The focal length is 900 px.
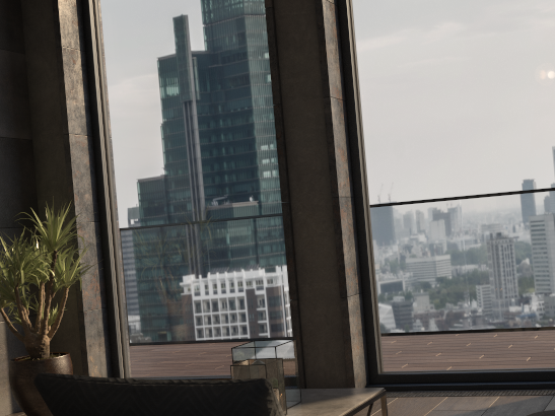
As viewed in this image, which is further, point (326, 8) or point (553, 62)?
point (326, 8)

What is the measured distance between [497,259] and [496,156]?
2.00 feet

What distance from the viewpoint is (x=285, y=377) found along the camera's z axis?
3.57m

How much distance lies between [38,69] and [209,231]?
1644 mm

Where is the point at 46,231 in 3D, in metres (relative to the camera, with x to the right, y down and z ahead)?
(-1.36, 0.14, 5.44)

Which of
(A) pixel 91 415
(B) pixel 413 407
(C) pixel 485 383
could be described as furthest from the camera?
(C) pixel 485 383

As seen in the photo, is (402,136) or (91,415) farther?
(402,136)

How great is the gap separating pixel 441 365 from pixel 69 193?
274 centimetres

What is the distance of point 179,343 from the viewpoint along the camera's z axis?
20.3 feet

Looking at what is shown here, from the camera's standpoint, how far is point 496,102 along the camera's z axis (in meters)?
5.22

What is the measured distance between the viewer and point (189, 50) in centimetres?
612

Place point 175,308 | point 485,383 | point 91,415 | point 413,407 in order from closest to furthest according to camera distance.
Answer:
point 91,415, point 413,407, point 485,383, point 175,308

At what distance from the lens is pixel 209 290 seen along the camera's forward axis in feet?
19.9

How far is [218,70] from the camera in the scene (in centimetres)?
602

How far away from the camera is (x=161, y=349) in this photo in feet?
20.5

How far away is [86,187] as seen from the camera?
630 cm

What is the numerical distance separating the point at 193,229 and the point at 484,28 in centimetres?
233

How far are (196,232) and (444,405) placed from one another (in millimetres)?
2142

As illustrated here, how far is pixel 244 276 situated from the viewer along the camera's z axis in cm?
596

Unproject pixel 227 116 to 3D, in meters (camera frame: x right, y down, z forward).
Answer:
(-0.33, -0.61, 6.00)

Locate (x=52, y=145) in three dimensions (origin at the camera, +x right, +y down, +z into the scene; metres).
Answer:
(-1.53, -0.43, 6.28)

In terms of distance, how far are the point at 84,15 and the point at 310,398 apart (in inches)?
147

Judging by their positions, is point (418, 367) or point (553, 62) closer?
point (553, 62)
